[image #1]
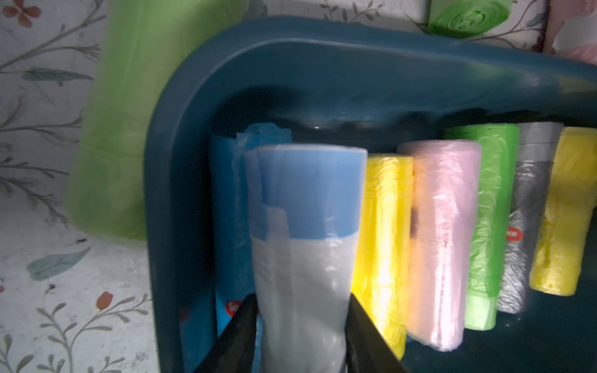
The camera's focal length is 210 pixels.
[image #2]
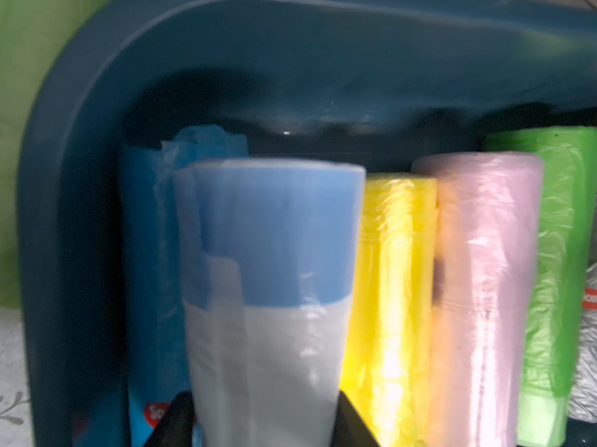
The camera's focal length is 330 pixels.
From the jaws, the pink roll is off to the right as seen in the photo.
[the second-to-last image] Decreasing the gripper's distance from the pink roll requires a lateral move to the right.
